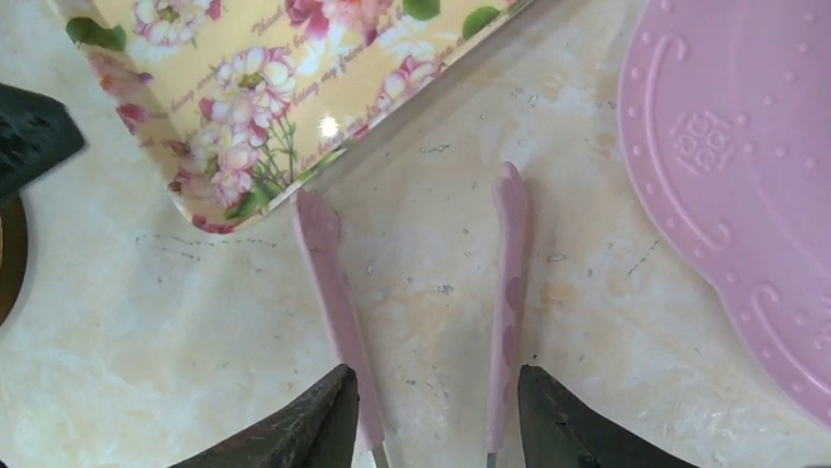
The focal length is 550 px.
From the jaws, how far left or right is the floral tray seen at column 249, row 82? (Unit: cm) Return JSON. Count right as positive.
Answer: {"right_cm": -8.0}
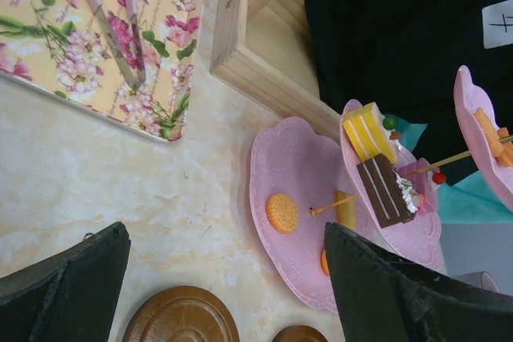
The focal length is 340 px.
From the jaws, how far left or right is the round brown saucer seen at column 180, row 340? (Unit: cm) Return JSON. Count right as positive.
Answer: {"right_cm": -3.7}
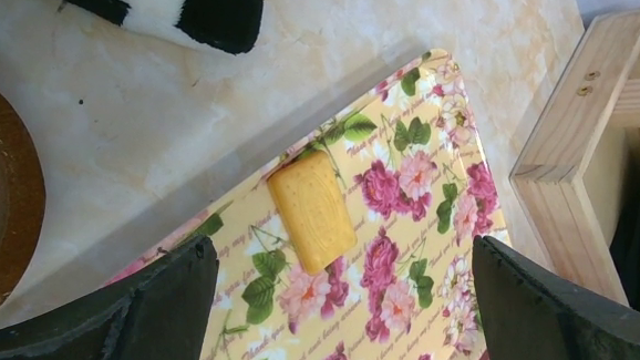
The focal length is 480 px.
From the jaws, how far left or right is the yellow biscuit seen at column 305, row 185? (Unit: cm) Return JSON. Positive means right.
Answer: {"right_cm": -1.9}
